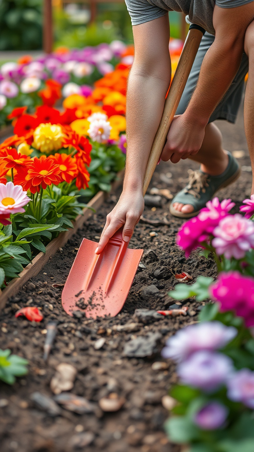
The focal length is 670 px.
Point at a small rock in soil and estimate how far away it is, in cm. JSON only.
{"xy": [75, 403], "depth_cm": 117.9}
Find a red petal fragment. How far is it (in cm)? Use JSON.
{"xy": [30, 314], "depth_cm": 135.0}
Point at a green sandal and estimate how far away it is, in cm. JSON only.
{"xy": [203, 187], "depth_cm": 189.1}
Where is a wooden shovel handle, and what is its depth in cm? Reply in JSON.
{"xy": [173, 100], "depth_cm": 156.6}
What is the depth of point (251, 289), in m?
1.10
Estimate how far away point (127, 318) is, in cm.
138.6
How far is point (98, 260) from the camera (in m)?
1.48
